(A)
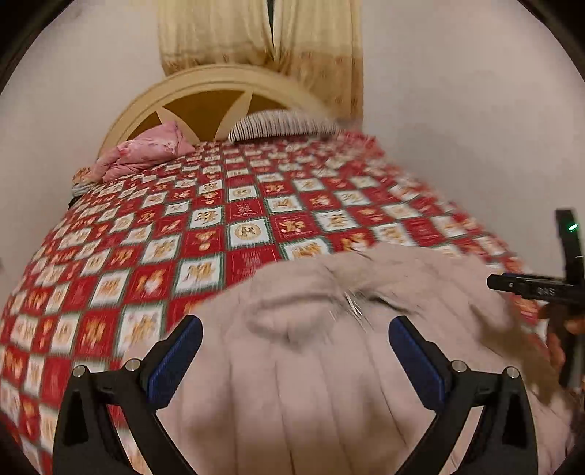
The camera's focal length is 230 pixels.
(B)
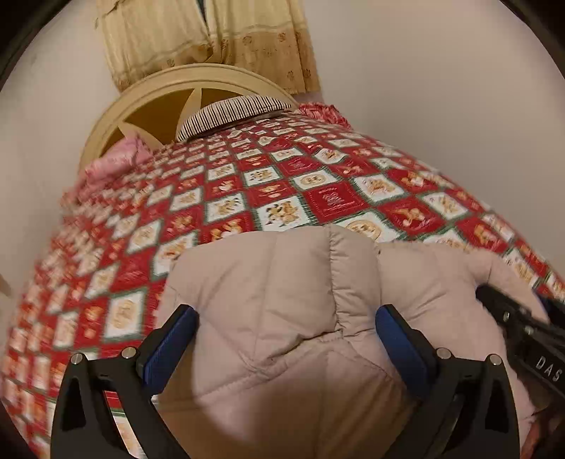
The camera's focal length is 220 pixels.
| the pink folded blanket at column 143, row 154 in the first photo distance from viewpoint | 848 millimeters |
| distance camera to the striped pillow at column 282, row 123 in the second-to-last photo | 1073 millimeters |
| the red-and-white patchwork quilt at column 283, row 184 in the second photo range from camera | 440 millimeters |
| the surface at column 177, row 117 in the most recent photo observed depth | 1204 millimeters |
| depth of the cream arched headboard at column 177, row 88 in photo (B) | 1070 millimeters |
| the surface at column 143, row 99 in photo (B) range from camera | 1017 millimeters |
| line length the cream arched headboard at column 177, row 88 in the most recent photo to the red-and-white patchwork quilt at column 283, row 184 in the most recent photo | 1340 millimeters |
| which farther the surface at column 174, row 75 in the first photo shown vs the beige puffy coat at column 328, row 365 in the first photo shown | The surface at column 174, row 75 in the first photo shown |
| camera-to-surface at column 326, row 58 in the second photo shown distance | 1224 millimeters |
